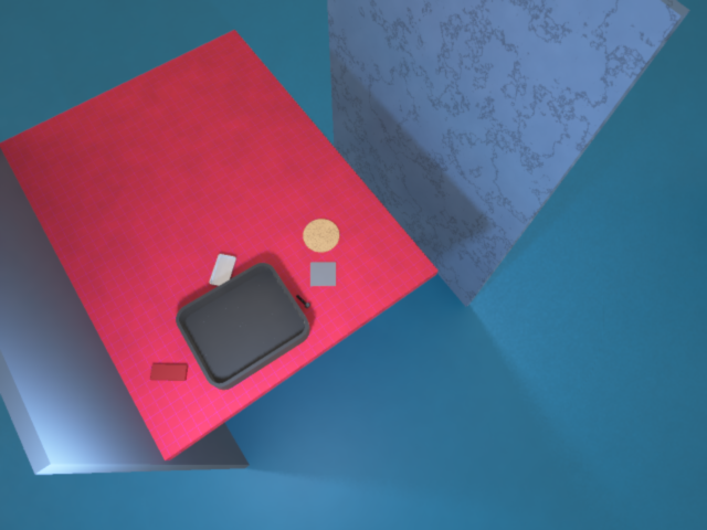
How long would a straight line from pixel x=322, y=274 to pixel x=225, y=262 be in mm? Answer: 229
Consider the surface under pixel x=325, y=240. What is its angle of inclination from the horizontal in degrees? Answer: 0
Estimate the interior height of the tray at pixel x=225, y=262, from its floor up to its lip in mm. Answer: 9
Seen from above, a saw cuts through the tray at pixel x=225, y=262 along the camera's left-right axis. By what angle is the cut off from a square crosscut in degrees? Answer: 10
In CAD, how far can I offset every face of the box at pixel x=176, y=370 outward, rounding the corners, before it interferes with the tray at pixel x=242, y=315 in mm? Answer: 25
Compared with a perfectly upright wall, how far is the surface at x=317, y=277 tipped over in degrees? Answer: 90
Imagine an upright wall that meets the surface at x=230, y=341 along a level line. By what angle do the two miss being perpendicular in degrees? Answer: 0
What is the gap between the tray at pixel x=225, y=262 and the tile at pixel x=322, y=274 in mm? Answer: 175
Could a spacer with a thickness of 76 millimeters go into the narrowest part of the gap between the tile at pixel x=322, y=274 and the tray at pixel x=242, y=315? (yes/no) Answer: No.
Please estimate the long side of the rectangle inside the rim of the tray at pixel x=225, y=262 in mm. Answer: 72
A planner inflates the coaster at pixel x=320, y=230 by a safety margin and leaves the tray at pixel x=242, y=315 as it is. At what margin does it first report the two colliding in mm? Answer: 101
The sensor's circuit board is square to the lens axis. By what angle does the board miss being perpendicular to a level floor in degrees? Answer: 67
